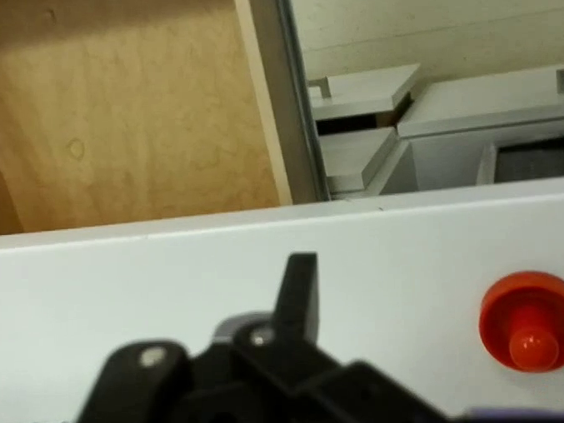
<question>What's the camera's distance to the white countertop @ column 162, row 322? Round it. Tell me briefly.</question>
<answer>Around 0.53 metres.</answer>
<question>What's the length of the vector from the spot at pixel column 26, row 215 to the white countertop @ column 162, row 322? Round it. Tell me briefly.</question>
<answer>Looks like 0.31 metres.</answer>
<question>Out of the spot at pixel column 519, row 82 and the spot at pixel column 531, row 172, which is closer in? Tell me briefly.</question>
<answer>the spot at pixel column 531, row 172</answer>
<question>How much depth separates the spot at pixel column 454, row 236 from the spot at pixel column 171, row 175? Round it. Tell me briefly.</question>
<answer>Roughly 0.25 metres.</answer>
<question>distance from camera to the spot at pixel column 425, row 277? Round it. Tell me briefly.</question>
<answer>Maybe 0.44 metres.</answer>
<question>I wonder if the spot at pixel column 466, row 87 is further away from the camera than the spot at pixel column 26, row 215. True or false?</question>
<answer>True.</answer>
